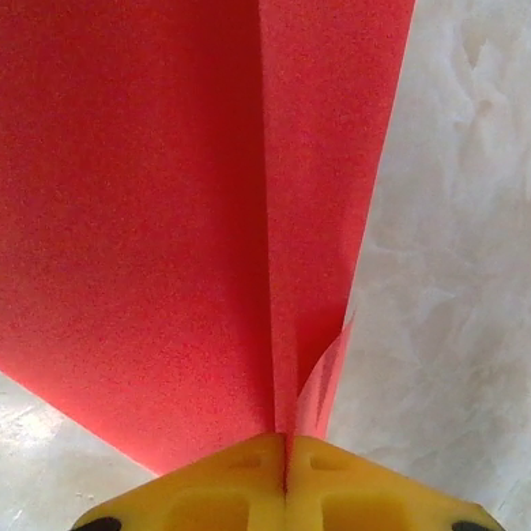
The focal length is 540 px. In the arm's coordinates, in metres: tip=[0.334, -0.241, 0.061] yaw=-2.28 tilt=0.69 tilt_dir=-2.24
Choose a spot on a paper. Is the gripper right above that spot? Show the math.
Paper: pixel (188, 90)
Spot straight below the gripper: (164, 351)
Gap right in the picture ≈ 0.011 m
Gap up in the picture ≈ 0.058 m
Picture right, in the arm's axes = (cos(yaw), sin(yaw)) = (cos(-2.28), sin(-2.28)) = (-0.651, -0.759)
Picture up, in the arm's axes = (-sin(yaw), cos(yaw)) = (0.759, -0.651)
Move = gap right × picture right + gap up × picture up = 0.011 × (-0.651, -0.759) + 0.058 × (0.759, -0.651) = (0.037, -0.046) m
Goal = tip + move = (0.334, -0.241) + (0.037, -0.046) = (0.371, -0.287) m
Length of the move = √(0.037² + (-0.046)²) = 0.059 m
Lined up (within 0.02 m)? 0.059 ≥ 0.02, so no
